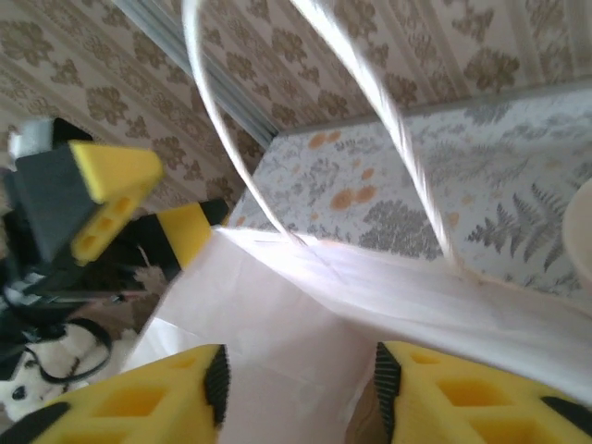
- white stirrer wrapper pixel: not found
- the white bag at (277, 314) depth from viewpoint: 9.3 in
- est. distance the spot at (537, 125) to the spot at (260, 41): 17.6 in
